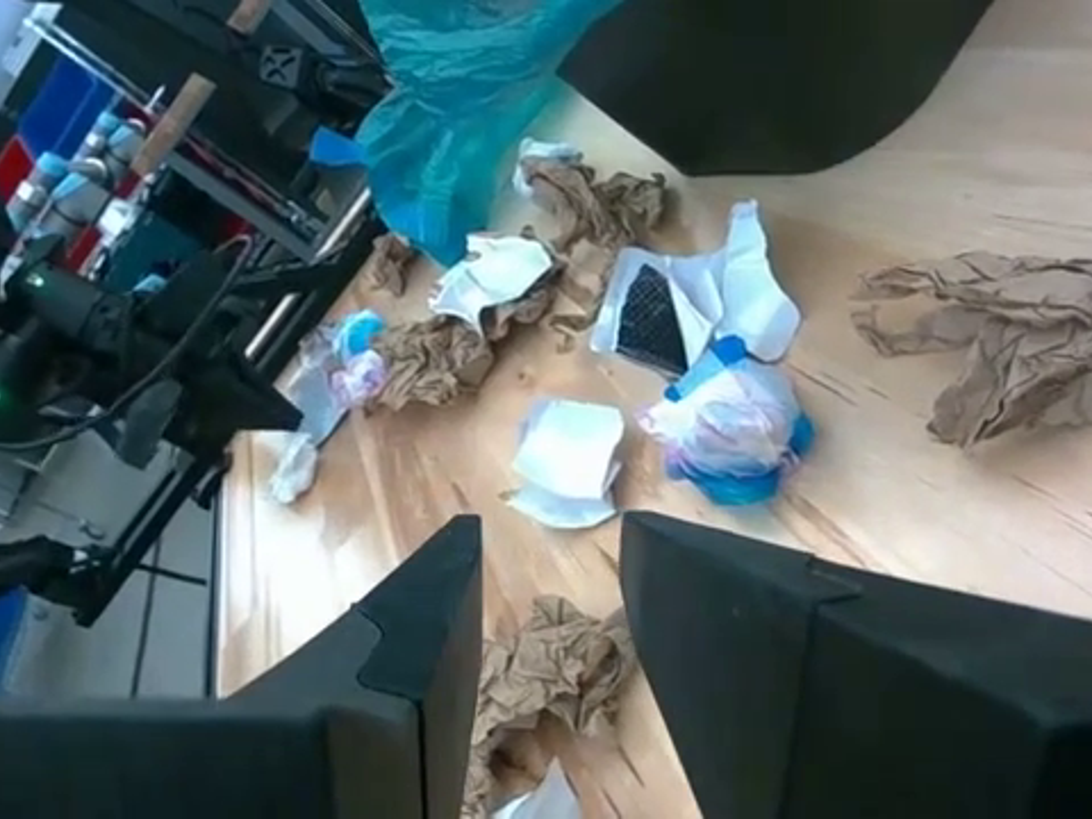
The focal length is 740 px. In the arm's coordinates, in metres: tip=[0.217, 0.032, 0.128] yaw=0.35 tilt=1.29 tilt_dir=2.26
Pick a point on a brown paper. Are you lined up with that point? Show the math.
Brown paper: at (1072, 333)
Spot straight below the gripper: (966, 769)
Error right in the image ≈ 0.073 m
Error up in the image ≈ 0.081 m
Image right, in the arm's axes = (cos(yaw), sin(yaw)) = (cos(0.35), sin(0.35)) = (0.939, 0.343)
Image up, in the arm's axes = (-sin(yaw), cos(yaw)) = (-0.343, 0.939)
Move = error right * image right + error up * image up = 0.073 * (0.939, 0.343) + 0.081 * (-0.343, 0.939) = (0.041, 0.101) m
New position = tip + move = (0.217, 0.032) + (0.041, 0.101) = (0.258, 0.133) m
Length of the move = sqrt(0.041^2 + 0.101^2) = 0.109 m
Lined up (within 0.02 m)? 0.109 >= 0.02, so no
